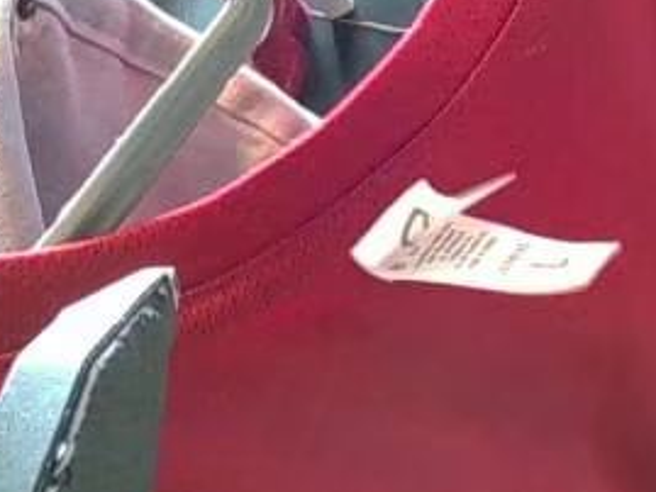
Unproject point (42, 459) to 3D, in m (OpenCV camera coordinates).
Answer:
(-0.022, 0.016, 0.080)

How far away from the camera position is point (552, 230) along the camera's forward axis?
0.220 meters

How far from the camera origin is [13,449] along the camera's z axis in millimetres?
82

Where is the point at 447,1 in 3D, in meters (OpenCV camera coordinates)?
(0.024, -0.048, 0.189)

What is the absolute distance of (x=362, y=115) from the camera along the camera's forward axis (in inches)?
7.23

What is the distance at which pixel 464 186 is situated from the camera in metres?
0.200

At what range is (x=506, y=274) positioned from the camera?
21.6cm

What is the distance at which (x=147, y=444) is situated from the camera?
0.103 m

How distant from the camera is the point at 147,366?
103mm

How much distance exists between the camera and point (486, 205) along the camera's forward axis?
0.205m

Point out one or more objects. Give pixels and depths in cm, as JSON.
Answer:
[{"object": "white label", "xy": [476, 249], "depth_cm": 20.8}]
